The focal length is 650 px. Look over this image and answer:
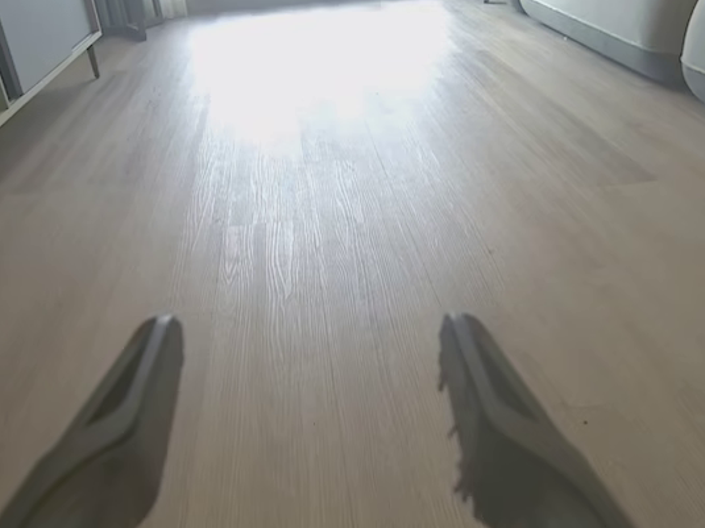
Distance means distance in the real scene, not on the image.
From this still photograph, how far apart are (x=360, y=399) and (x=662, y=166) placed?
93.0 cm

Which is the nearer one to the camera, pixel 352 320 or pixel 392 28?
pixel 352 320

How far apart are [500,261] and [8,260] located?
3.171 ft

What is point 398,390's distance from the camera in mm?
875

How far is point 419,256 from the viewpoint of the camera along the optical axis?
3.829 feet

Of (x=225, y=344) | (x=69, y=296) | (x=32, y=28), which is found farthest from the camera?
(x=32, y=28)

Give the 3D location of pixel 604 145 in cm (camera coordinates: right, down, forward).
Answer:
(58.6, -27.8, 152.2)

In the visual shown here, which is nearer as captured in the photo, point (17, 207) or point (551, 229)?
point (551, 229)

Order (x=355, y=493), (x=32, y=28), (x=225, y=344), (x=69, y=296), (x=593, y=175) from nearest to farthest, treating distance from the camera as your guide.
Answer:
(x=355, y=493) < (x=225, y=344) < (x=69, y=296) < (x=593, y=175) < (x=32, y=28)

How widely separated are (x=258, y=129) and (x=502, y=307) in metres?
1.05

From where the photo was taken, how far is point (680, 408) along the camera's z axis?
808mm

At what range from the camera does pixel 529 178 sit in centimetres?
139.6

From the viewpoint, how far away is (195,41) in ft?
9.63

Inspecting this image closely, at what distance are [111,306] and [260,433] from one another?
17.19 inches

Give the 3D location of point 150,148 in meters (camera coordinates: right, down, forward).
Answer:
(-0.560, -0.320, 1.752)

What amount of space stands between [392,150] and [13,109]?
0.98 m

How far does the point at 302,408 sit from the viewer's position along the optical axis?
0.86 metres

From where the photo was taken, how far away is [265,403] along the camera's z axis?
87.1 centimetres

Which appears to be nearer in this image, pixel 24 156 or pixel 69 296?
pixel 69 296

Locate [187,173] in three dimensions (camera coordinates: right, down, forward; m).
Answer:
(-0.413, -0.226, 1.584)

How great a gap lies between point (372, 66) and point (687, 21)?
100.6cm

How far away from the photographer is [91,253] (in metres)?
1.27

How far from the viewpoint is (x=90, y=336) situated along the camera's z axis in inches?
40.71
